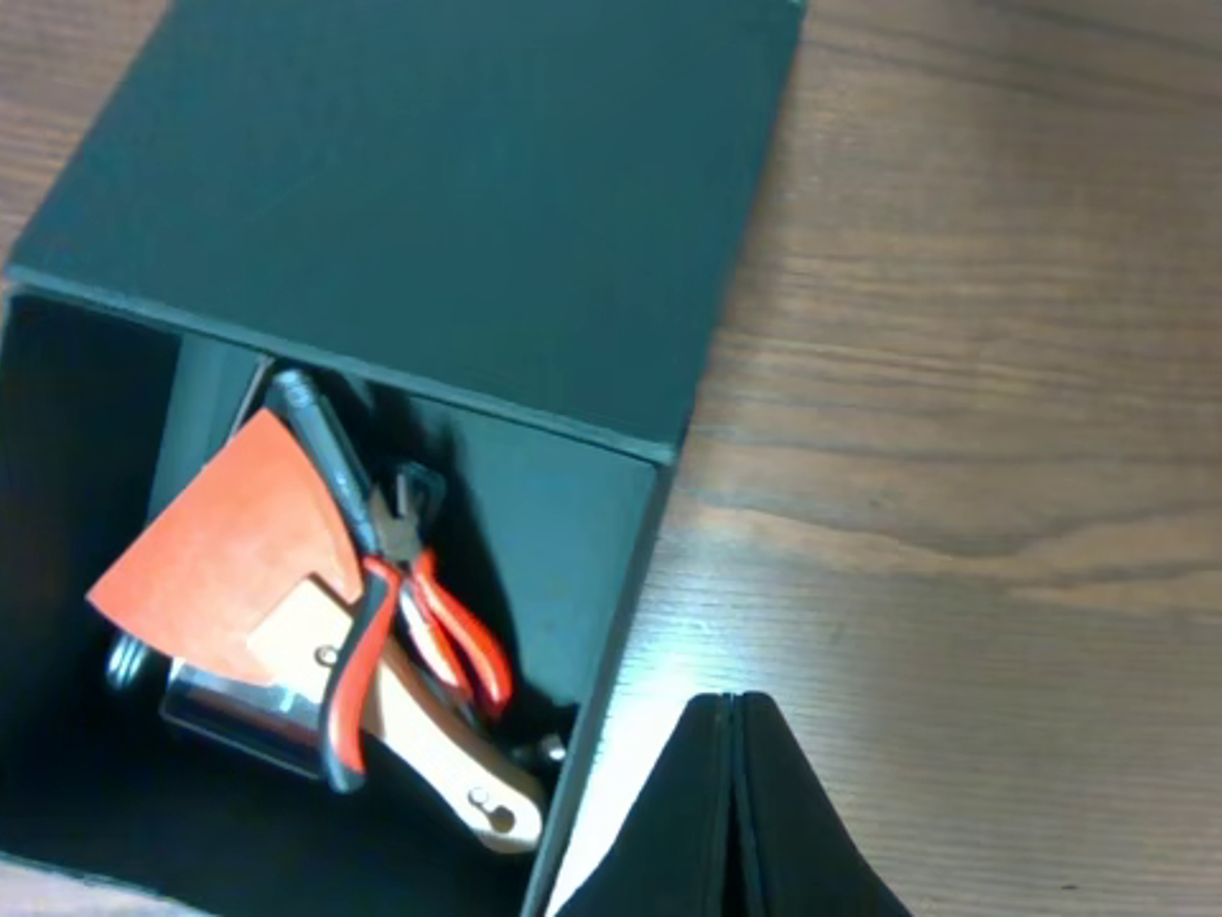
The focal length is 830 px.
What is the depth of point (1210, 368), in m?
0.318
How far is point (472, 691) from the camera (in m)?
0.318
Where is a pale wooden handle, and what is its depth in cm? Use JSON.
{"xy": [490, 790], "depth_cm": 30.0}
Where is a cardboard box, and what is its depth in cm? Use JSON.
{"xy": [411, 192], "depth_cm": 25.6}
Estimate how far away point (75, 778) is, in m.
0.291
